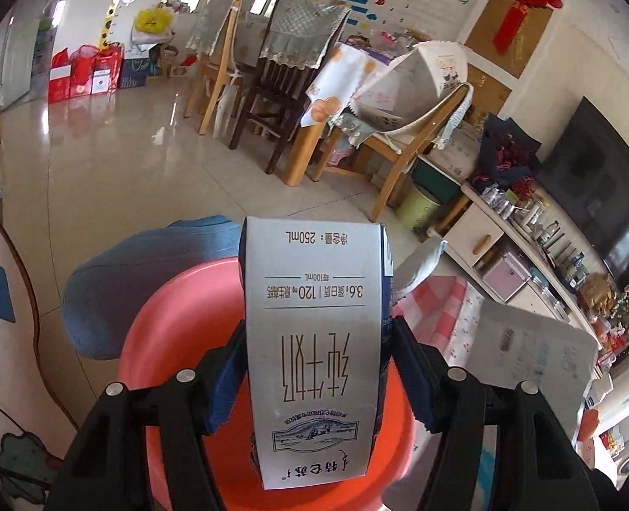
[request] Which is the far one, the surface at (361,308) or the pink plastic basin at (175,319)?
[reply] Farther: the pink plastic basin at (175,319)
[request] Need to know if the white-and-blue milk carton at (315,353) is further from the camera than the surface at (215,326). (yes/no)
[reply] No.
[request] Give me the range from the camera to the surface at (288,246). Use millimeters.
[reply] 95 millimeters.
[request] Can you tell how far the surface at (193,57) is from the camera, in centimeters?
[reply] 232.0 centimeters, roughly.
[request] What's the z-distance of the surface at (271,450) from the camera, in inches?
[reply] The camera is 3.5 inches from the surface at (271,450).
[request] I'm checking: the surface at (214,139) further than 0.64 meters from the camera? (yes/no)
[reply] Yes.
